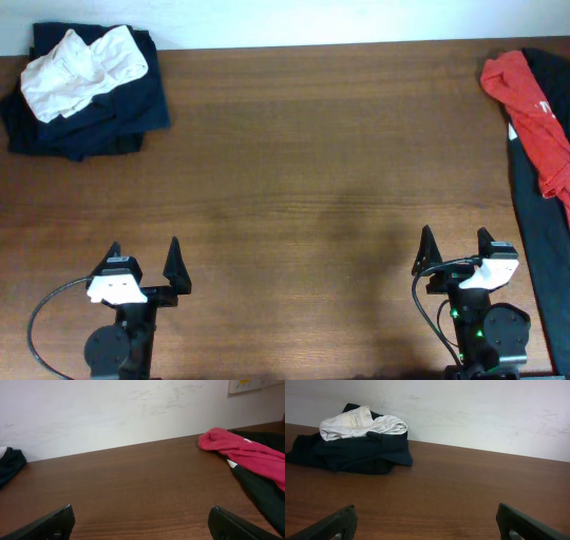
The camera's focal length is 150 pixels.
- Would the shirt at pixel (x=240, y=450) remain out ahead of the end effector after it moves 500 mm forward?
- no
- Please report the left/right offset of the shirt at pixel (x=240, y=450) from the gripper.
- right: 261 mm
